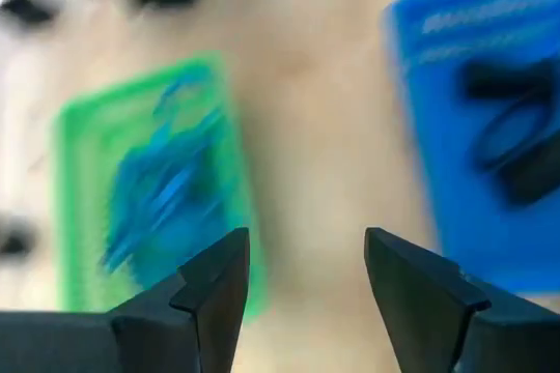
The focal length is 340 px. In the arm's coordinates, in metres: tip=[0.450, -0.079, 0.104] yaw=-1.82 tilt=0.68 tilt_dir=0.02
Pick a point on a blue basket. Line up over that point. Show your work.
Blue basket: at (532, 248)
Spot straight below the gripper: (332, 269)
Error right in the image ~ 0.109 m
Error up in the image ~ 0.008 m
Image right, in the arm's axes = (cos(yaw), sin(yaw)) = (cos(-1.82), sin(-1.82)) = (-0.247, -0.969)
Image up, in the arm's axes = (-sin(yaw), cos(yaw)) = (0.969, -0.247)
Move = error right * image right + error up * image up = 0.109 * (-0.247, -0.969) + 0.008 * (0.969, -0.247) = (-0.019, -0.108) m
Goal = tip + move = (0.450, -0.079) + (-0.019, -0.108) = (0.431, -0.187) m
Distance to move = sqrt((-0.019)**2 + (-0.108)**2) = 0.110 m
Already lined up (within 0.02 m)? 0.110 >= 0.02, so no
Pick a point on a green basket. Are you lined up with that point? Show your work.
Green basket: at (108, 122)
Spot straight below the gripper: (332, 269)
Error right in the image ~ -0.140 m
Error up in the image ~ 0.095 m
Image right, in the arm's axes = (cos(yaw), sin(yaw)) = (cos(-1.82), sin(-1.82)) = (-0.247, -0.969)
Image up, in the arm's axes = (-sin(yaw), cos(yaw)) = (0.969, -0.247)
Move = error right * image right + error up * image up = -0.140 * (-0.247, -0.969) + 0.095 * (0.969, -0.247) = (0.127, 0.112) m
Goal = tip + move = (0.450, -0.079) + (0.127, 0.112) = (0.577, 0.033) m
Distance to move = sqrt(0.127**2 + 0.112**2) = 0.169 m
Lined up (within 0.02 m)? 0.169 >= 0.02, so no
